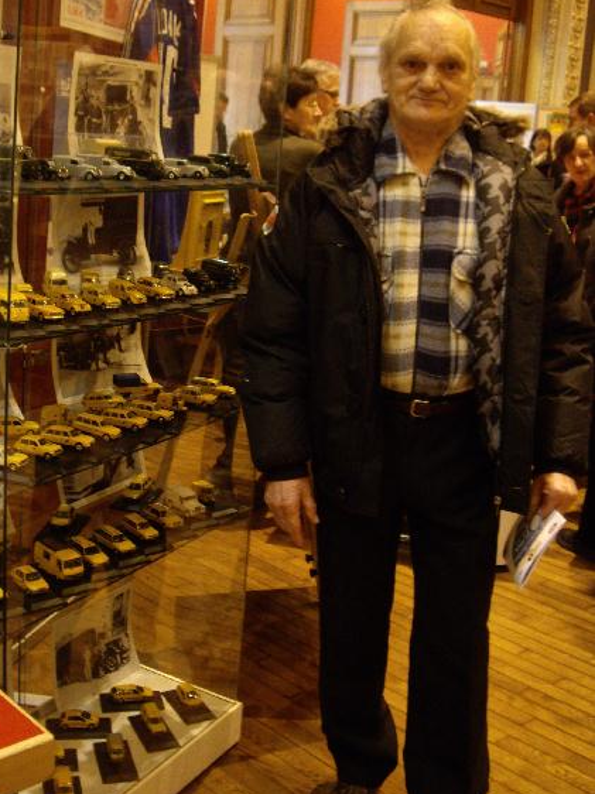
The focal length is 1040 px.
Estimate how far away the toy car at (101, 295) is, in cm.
184.5
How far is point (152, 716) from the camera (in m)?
2.275
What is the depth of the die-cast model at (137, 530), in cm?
209.8
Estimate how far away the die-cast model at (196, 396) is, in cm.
227.2
